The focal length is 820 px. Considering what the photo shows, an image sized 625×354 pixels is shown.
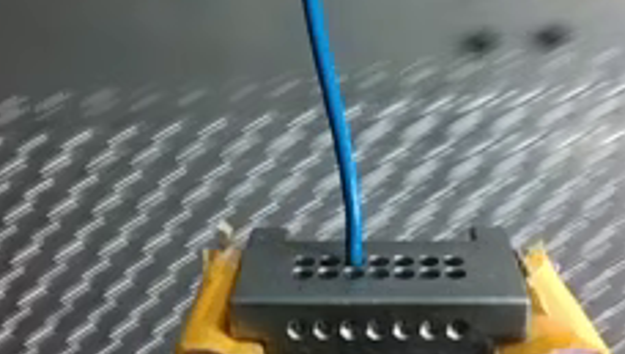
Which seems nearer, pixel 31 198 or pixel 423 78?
pixel 423 78

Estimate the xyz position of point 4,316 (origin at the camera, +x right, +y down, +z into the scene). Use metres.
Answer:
(-0.144, 0.065, 0.399)

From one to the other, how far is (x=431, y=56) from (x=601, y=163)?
0.296ft

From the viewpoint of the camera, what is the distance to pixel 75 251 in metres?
0.388

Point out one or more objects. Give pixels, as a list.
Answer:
- blue cable (327, 56)
- connector (379, 292)

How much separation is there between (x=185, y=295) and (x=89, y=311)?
0.046m

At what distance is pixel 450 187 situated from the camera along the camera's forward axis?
36.8 cm

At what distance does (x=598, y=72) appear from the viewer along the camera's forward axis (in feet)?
1.143

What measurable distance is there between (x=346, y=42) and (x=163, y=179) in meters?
0.103

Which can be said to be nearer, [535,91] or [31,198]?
[535,91]

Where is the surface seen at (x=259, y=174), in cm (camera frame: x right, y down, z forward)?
(-2.4, -0.1, 37.2)

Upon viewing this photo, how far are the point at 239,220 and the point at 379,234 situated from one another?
0.210 ft

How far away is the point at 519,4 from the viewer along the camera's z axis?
1.124 feet

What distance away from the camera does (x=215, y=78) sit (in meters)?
0.361

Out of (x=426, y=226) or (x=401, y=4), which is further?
(x=426, y=226)

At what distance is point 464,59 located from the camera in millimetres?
351

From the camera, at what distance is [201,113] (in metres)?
0.366

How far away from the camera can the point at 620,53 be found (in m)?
0.346
